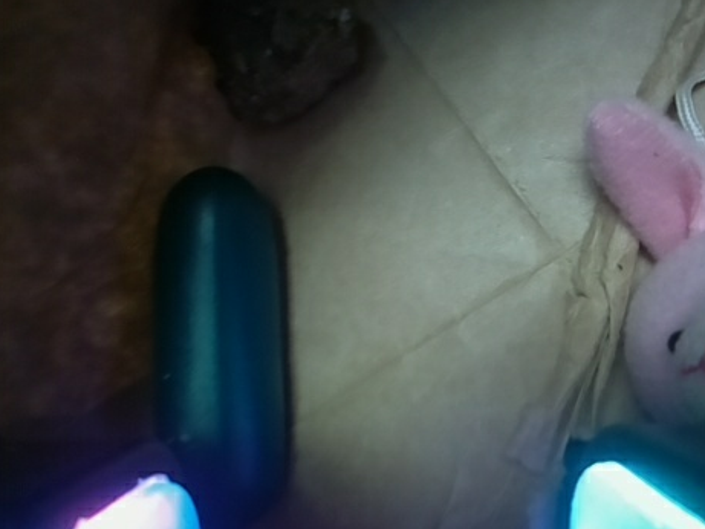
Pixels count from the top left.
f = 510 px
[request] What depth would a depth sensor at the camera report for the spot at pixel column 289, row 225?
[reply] 11.7cm
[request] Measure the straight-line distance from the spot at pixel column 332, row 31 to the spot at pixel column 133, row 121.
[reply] 4.4cm
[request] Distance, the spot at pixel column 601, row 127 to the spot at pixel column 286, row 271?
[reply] 7.0cm
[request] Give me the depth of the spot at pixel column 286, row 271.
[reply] 11.7cm
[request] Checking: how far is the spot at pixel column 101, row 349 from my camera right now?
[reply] 10.5cm
